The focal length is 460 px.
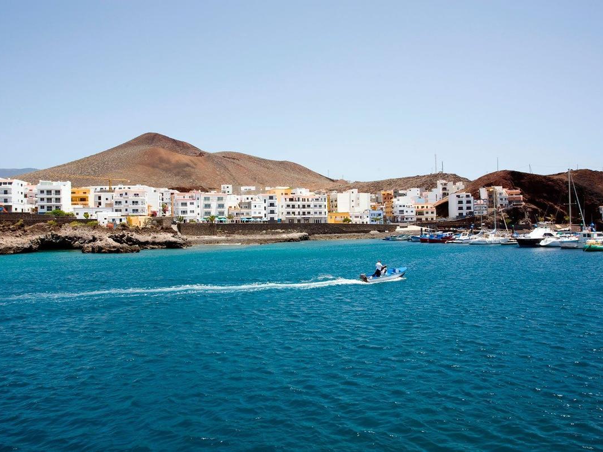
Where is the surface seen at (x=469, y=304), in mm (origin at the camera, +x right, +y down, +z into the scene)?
(10533, 4930, 29288)

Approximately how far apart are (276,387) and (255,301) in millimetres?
15104

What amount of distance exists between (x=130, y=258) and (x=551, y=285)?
50.0 meters

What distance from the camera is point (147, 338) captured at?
866 inches

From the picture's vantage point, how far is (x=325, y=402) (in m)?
14.4

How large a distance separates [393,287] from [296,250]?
3745 centimetres

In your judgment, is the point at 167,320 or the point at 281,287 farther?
the point at 281,287

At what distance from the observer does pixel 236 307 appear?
94.4 ft

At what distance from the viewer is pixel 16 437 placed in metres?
12.2

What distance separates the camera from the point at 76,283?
38.1 m

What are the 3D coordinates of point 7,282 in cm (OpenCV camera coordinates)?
(-2470, 479, 3814)

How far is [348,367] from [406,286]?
20828mm

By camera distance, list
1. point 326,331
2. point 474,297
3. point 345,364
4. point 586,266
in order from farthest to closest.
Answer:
point 586,266, point 474,297, point 326,331, point 345,364

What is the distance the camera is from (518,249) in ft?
242

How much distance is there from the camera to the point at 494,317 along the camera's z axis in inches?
1000

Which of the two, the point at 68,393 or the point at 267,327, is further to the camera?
the point at 267,327

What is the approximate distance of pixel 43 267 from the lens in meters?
49.4

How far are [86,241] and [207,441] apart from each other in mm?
70534

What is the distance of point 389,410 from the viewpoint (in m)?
13.9

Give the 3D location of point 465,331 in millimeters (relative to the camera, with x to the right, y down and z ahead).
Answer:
(7935, 5124, 22513)

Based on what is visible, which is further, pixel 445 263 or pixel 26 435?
pixel 445 263

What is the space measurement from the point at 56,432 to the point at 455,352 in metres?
14.8

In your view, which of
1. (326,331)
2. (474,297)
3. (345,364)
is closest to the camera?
(345,364)
